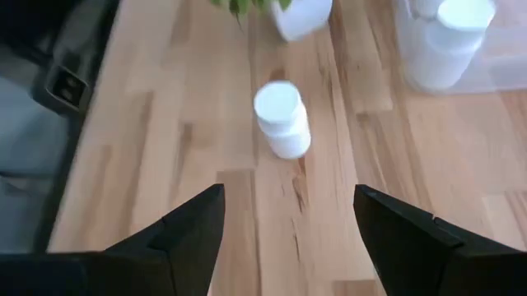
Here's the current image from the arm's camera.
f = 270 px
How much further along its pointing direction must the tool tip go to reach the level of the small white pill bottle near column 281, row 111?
0.101 m
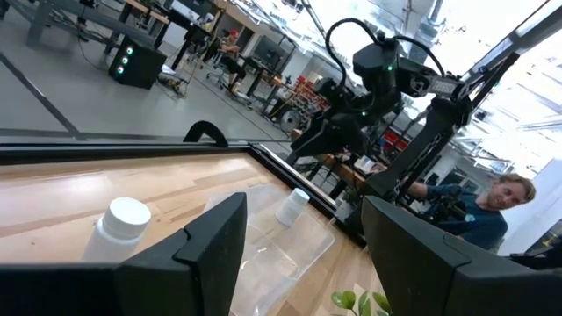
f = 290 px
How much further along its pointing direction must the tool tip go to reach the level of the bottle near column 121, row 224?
0.110 m
